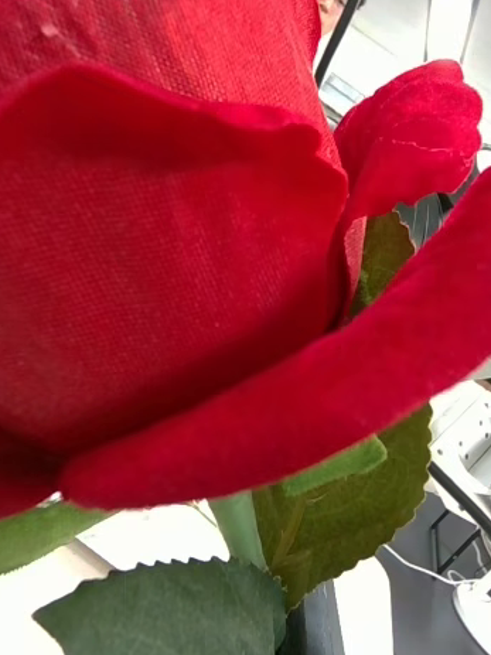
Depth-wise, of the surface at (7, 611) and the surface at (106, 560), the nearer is the surface at (7, 611).
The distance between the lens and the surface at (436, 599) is 2.64 meters.
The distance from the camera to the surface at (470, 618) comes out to 2.57 meters.
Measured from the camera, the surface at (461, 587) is 2.75 meters away.
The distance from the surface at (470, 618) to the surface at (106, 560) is 2.58 meters.
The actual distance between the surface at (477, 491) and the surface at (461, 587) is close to 2.96 meters.
